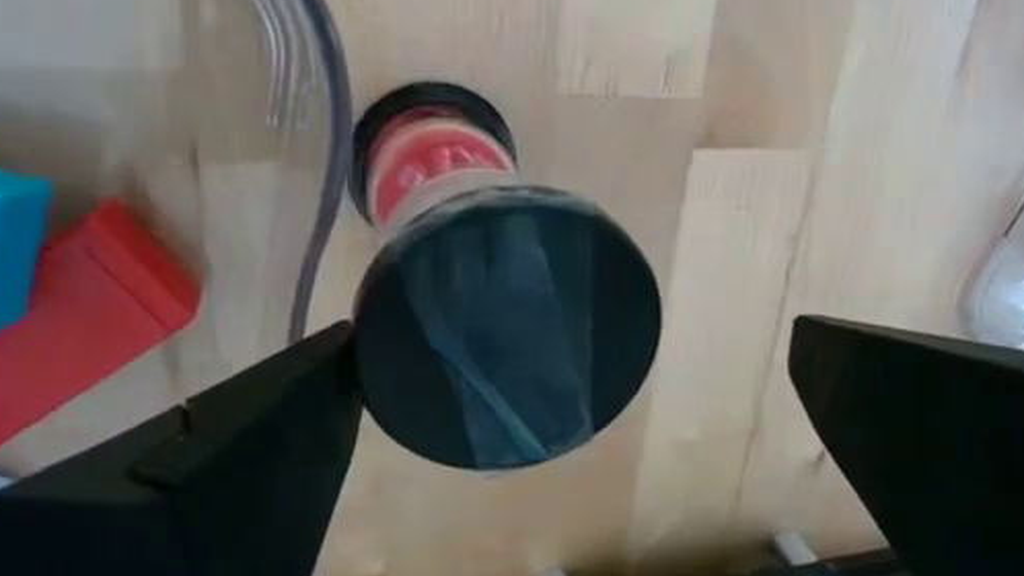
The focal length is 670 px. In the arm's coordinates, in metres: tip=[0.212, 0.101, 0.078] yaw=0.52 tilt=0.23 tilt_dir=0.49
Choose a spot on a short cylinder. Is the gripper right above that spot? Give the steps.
Short cylinder: pixel (502, 326)
Where the gripper would land: (590, 352)
Offset right in the picture ≈ -0.015 m
Offset up in the picture ≈ 0.011 m
Picture right, in the arm's axes = (cos(yaw), sin(yaw)) = (cos(0.52), sin(0.52)) = (0.868, 0.497)
Picture up, in the arm's axes = (-sin(yaw), cos(yaw)) = (-0.497, 0.868)
Move = offset right × picture right + offset up × picture up = -0.015 × (0.868, 0.497) + 0.011 × (-0.497, 0.868) = (-0.018, 0.002) m
Goal = tip + move = (0.212, 0.101) + (-0.018, 0.002) = (0.194, 0.103) m
Distance to move = √((-0.018)² + 0.002²) = 0.018 m
Lined up (within 0.02 m)? 0.018 < 0.02, so yes
